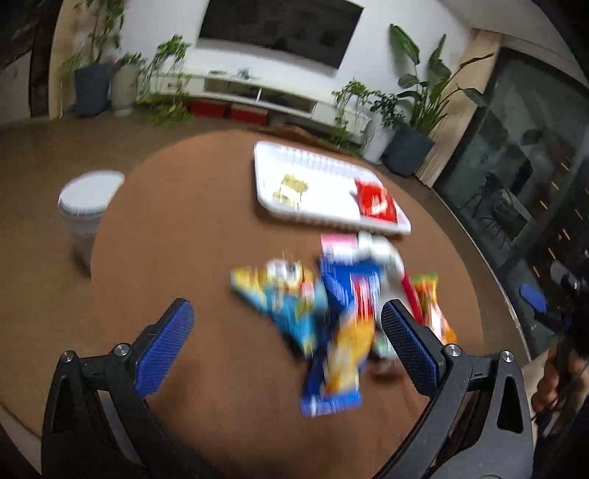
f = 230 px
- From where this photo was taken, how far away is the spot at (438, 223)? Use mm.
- ~1774 millimetres
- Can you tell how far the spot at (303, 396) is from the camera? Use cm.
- ~16.4 centimetres
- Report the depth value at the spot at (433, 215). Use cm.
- ~183.7 centimetres
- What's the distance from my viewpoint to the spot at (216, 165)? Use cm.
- ~37.3 centimetres
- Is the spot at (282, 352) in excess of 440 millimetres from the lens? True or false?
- false
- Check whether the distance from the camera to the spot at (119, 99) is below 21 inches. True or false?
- false
